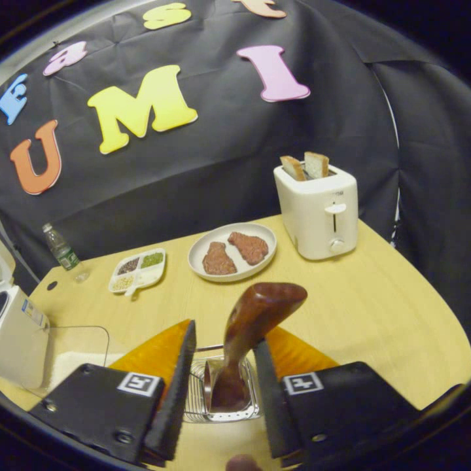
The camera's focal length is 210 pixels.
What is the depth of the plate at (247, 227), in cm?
46.0
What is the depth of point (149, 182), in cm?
62.8
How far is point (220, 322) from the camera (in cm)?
31.2
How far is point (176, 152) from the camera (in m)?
0.588
